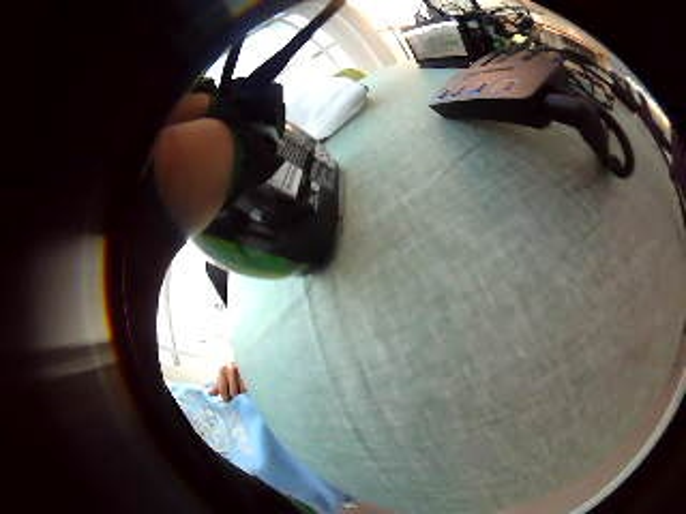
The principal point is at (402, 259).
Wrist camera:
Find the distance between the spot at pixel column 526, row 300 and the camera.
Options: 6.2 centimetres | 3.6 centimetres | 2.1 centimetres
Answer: 6.2 centimetres
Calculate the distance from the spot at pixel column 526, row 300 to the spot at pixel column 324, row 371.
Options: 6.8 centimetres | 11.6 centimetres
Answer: 11.6 centimetres
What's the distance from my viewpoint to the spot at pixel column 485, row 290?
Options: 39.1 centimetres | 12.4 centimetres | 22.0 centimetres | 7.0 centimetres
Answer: 7.0 centimetres
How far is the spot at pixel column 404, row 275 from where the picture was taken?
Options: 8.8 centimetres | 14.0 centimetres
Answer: 8.8 centimetres
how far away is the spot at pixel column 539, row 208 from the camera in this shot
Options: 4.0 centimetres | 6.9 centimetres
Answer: 6.9 centimetres
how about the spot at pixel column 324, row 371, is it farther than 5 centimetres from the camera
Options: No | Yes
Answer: Yes
